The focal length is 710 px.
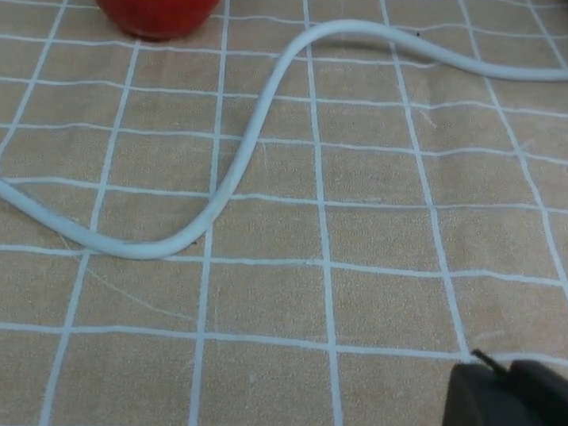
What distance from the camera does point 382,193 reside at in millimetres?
311

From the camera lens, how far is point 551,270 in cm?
29.5

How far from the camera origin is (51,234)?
25.9 centimetres

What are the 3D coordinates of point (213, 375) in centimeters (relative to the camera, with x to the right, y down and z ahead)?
(-2.3, 5.2, 22.7)

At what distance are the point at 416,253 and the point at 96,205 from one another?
0.127 metres

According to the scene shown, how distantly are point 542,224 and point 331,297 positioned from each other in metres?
0.109

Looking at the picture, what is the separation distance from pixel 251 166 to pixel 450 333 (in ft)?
0.353

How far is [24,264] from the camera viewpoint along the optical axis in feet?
0.807

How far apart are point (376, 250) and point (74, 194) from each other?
4.73 inches

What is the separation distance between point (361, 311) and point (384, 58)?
0.590 feet

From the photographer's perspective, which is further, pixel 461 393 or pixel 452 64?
pixel 452 64

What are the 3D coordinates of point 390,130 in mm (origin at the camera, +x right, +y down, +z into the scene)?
(50, -39, 346)

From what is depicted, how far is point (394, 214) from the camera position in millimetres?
302

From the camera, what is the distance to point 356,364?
0.242m

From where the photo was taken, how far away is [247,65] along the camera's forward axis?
36.6 cm

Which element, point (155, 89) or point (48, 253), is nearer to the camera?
point (48, 253)

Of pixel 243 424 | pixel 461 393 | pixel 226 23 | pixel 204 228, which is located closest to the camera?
pixel 461 393

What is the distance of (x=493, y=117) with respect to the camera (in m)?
0.371

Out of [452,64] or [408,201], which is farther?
[452,64]

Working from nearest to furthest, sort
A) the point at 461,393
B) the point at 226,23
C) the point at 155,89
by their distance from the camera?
the point at 461,393 < the point at 155,89 < the point at 226,23

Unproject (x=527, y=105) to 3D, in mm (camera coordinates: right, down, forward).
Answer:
(124, -55, 384)

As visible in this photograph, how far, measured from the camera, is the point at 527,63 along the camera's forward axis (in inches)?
16.25

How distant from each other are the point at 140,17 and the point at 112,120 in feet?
0.228
